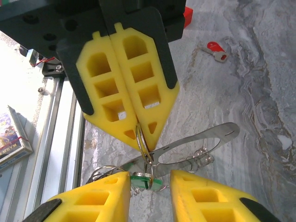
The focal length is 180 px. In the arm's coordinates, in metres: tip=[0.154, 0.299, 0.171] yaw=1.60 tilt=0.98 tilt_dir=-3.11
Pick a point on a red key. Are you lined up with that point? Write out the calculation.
Red key: pixel (216, 48)
Going straight down, the gripper lands at: (151, 202)
Error right in the picture ≈ 0.131 m
Error up in the picture ≈ 0.259 m
Picture right, in the arm's axes = (cos(yaw), sin(yaw)) = (cos(1.60), sin(1.60)) = (-0.029, 1.000)
Picture up, in the arm's axes = (-sin(yaw), cos(yaw)) = (-1.000, -0.029)
Move = error right × picture right + error up × picture up = 0.131 × (-0.029, 1.000) + 0.259 × (-1.000, -0.029) = (-0.263, 0.123) m
Target = tip + move = (0.154, 0.299) + (-0.263, 0.123) = (-0.109, 0.422) m
Length of the move = √((-0.263)² + 0.123²) = 0.290 m
Lined up (within 0.02 m)? 0.290 ≥ 0.02, so no
